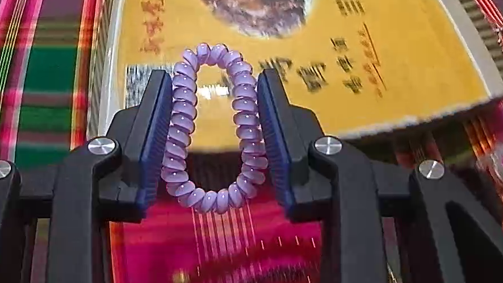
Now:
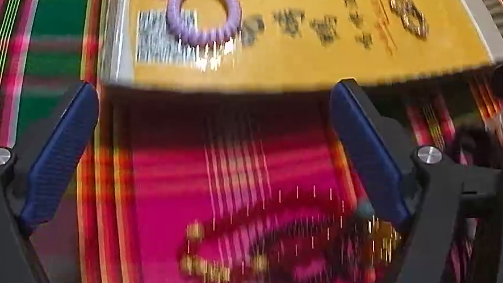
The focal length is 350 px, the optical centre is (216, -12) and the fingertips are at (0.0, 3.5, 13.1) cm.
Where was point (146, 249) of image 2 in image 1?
out of view
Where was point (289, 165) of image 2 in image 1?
[273, 215]
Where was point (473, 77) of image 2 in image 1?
[467, 116]
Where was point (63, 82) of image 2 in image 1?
[55, 136]
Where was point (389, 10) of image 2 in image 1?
[380, 50]
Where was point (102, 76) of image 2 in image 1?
[91, 132]
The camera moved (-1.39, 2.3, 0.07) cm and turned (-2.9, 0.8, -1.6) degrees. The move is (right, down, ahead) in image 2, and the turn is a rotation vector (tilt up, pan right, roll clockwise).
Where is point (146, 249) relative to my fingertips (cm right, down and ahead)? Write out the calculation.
In image 1: out of view, so can't triangulate
Estimated depth ≈ 13.3 cm
Right of the camera ≈ -3.4 cm
Down from the camera ≈ 12.6 cm
From the fingertips = (right, down, depth) - fingertips = (-3.4, 12.6, 13.3) - (0.0, 3.5, 13.1) = (-3.4, 9.1, 0.2) cm
Would the fingertips close on that exact spot? no
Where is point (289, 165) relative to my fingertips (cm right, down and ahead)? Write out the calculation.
In image 1: (273, 215)
Lens distortion: significant, but it mostly cancels in the depth
With the camera's turn undone = (273, 215) rotated by (2.9, -0.8, 1.6) degrees = (260, 192)
Disparity in x = 260 - 289 = -29 px
Pixels from centre = 260 - 216 = 44 px
Depth = (focal length × move right - pixels from centre × move ahead) / disparity = (350 × (-1.39) - 44 × 0.07) / (-29) = (-486.5 - 3.08) / (-29) = -489.58 / (-29) = 16.9 cm
Right of the camera ≈ 3.9 cm
Down from the camera ≈ 9.5 cm
From the fingertips = (right, down, depth) - fingertips = (3.9, 9.5, 16.9) - (0.0, 3.5, 13.1) = (3.9, 6.0, 3.8) cm
Would the fingertips close on that exact spot? no
